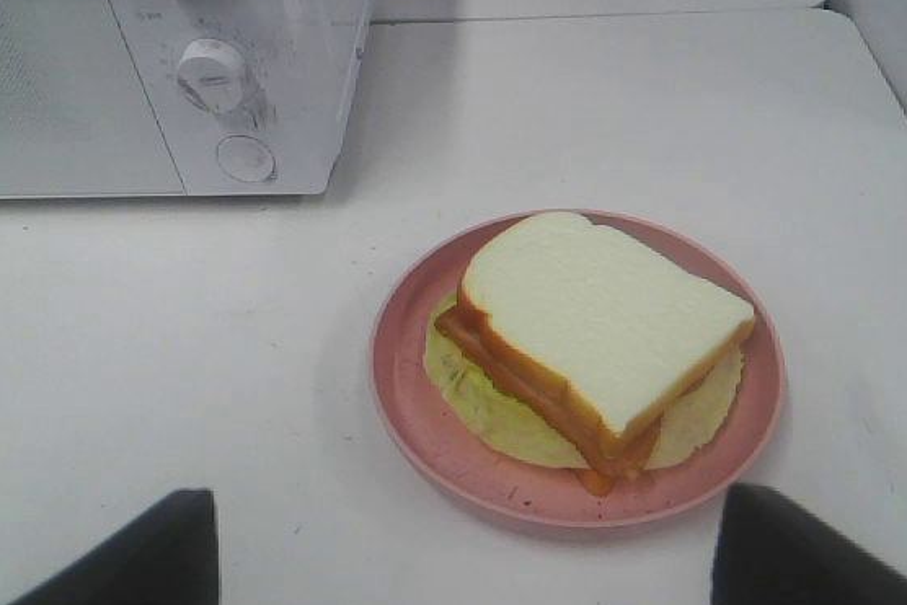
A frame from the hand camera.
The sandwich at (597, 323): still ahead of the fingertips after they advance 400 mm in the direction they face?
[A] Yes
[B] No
[B] No

